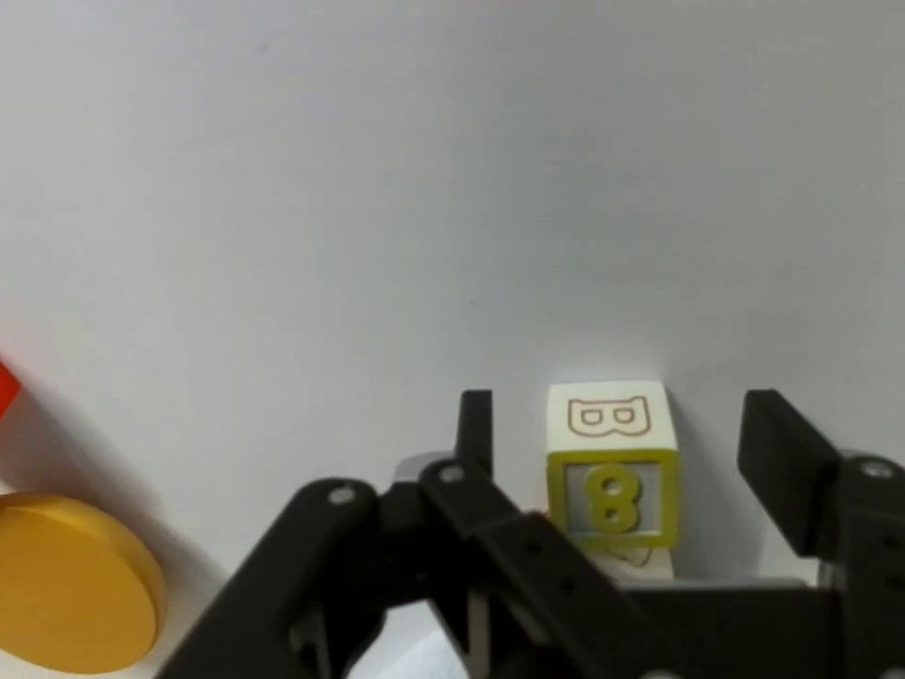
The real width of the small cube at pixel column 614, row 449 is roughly 0.029 meters.
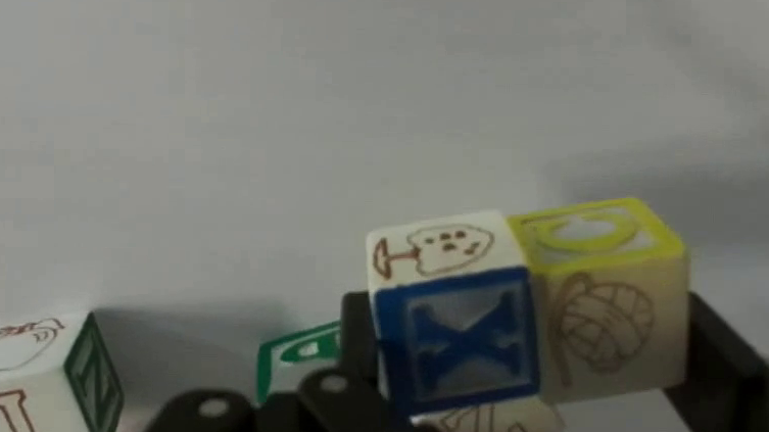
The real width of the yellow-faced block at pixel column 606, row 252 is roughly 0.029 meters.
